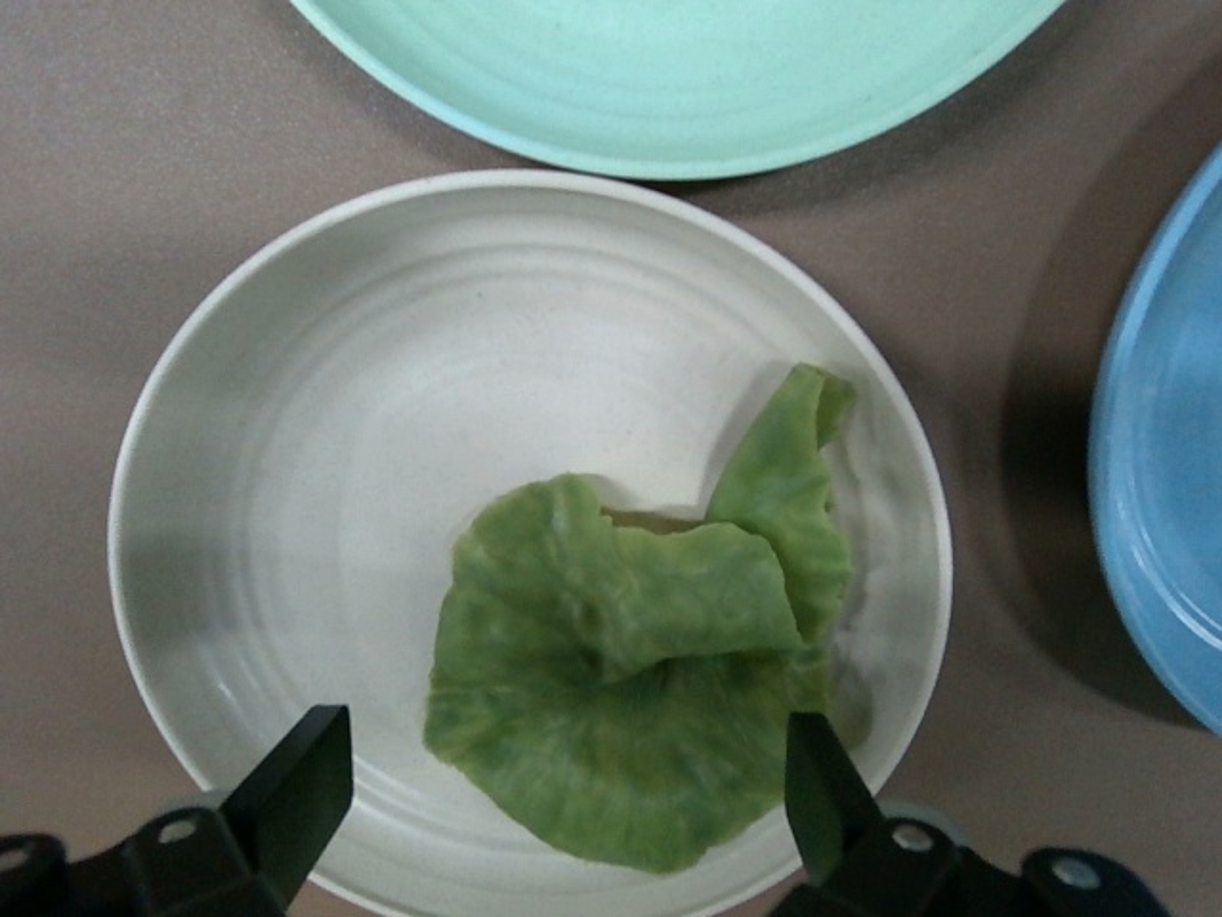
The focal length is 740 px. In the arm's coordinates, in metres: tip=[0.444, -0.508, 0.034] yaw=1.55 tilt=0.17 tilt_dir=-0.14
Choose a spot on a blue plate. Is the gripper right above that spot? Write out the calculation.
Blue plate: pixel (1156, 421)
Spot straight below the gripper: (579, 676)
Error right in the picture ≈ 0.139 m
Error up in the picture ≈ 0.066 m
Picture right, in the arm's axes = (cos(yaw), sin(yaw)) = (cos(1.55), sin(1.55)) = (0.021, 1.000)
Picture up, in the arm's axes = (-sin(yaw), cos(yaw)) = (-1.000, 0.021)
Move = error right * picture right + error up * picture up = 0.139 * (0.021, 1.000) + 0.066 * (-1.000, 0.021) = (-0.063, 0.140) m
Target = tip + move = (0.444, -0.508) + (-0.063, 0.140) = (0.381, -0.368) m
Distance to move = sqrt((-0.063)^2 + 0.140^2) = 0.154 m
Lined up (within 0.02 m)? 0.154 >= 0.02, so no
